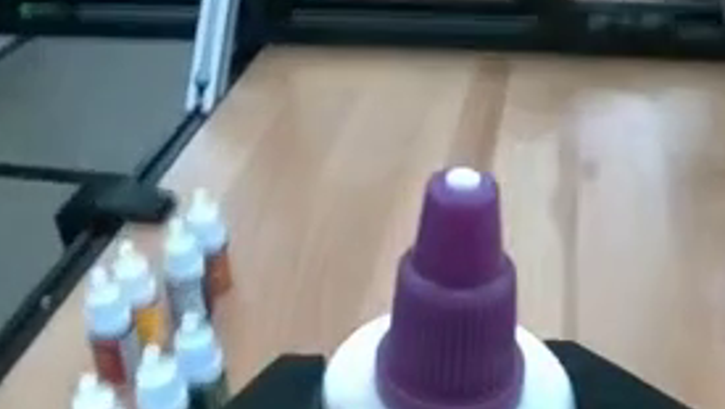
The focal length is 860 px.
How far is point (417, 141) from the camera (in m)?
0.507
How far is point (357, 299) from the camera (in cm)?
38.7
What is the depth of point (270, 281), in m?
0.402
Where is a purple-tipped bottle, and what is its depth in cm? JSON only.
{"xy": [449, 407], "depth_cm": 8.2}
